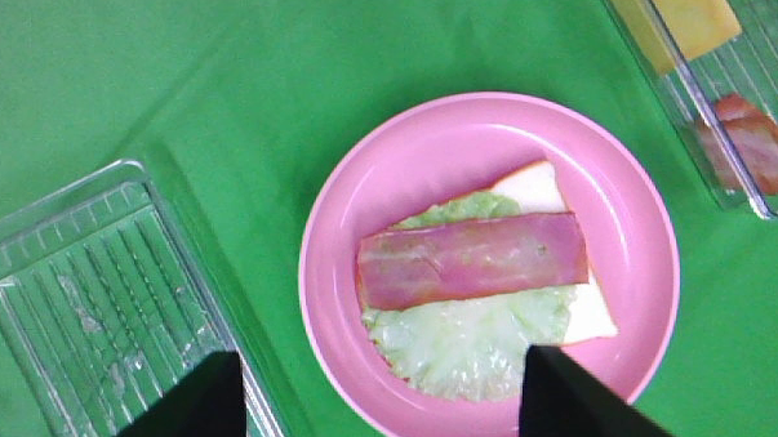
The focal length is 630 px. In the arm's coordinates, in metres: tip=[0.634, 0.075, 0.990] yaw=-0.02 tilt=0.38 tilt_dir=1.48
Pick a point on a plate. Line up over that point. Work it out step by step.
Plate: pixel (448, 147)
Going straight down, the gripper lands at: (358, 291)
Offset right in the picture ≈ 0.050 m
Offset up in the picture ≈ 0.082 m
Picture right, in the arm's axes = (cos(yaw), sin(yaw)) = (cos(-0.02), sin(-0.02)) = (1.000, -0.020)
Picture up, in the arm's axes = (-sin(yaw), cos(yaw)) = (0.020, 1.000)
Move = offset right × picture right + offset up × picture up = 0.050 × (1.000, -0.020) + 0.082 × (0.020, 1.000) = (0.052, 0.081) m
New position = tip + move = (0.634, 0.075) + (0.052, 0.081) = (0.686, 0.156) m
Distance to move = √(0.052² + 0.081²) = 0.096 m
Lined up before moving (within 0.02 m)? 0.096 ≥ 0.02, so no
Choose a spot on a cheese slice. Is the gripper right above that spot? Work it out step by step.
Cheese slice: pixel (699, 18)
Going straight down, the gripper lands at: (358, 291)
Offset right in the picture ≈ 0.164 m
Offset up in the picture ≈ 0.139 m
Picture right, in the arm's axes = (cos(yaw), sin(yaw)) = (cos(-0.02), sin(-0.02)) = (1.000, -0.020)
Picture up, in the arm's axes = (-sin(yaw), cos(yaw)) = (0.020, 1.000)
Move = offset right × picture right + offset up × picture up = 0.164 × (1.000, -0.020) + 0.139 × (0.020, 1.000) = (0.167, 0.136) m
New position = tip + move = (0.634, 0.075) + (0.167, 0.136) = (0.801, 0.211) m
Distance to move = √(0.167² + 0.136²) = 0.215 m
Lined up (within 0.02 m)? 0.215 ≥ 0.02, so no
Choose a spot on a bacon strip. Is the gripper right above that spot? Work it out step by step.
Bacon strip: pixel (465, 259)
Going straight down, the gripper lands at: (358, 291)
Offset right in the picture ≈ 0.058 m
Offset up in the picture ≈ 0.018 m
Picture right, in the arm's axes = (cos(yaw), sin(yaw)) = (cos(-0.02), sin(-0.02)) = (1.000, -0.020)
Picture up, in the arm's axes = (-sin(yaw), cos(yaw)) = (0.020, 1.000)
Move = offset right × picture right + offset up × picture up = 0.058 × (1.000, -0.020) + 0.018 × (0.020, 1.000) = (0.058, 0.017) m
New position = tip + move = (0.634, 0.075) + (0.058, 0.017) = (0.692, 0.092) m
Distance to move = √(0.058² + 0.017²) = 0.060 m
Lined up (within 0.02 m)? 0.060 ≥ 0.02, so no
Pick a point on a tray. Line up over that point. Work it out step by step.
Tray: pixel (94, 308)
Going straight down, the gripper lands at: (358, 291)
Offset right in the picture ≈ -0.153 m
Offset up in the picture ≈ -0.014 m
Picture right, in the arm's axes = (cos(yaw), sin(yaw)) = (cos(-0.02), sin(-0.02)) = (1.000, -0.020)
Picture up, in the arm's axes = (-sin(yaw), cos(yaw)) = (0.020, 1.000)
Move = offset right × picture right + offset up × picture up = -0.153 × (1.000, -0.020) + (-0.014) × (0.020, 1.000) = (-0.153, -0.011) m
New position = tip + move = (0.634, 0.075) + (-0.153, -0.011) = (0.481, 0.064) m
Distance to move = √((-0.153)² + (-0.011)²) = 0.153 m
Lined up before moving (within 0.02 m)? 0.153 ≥ 0.02, so no
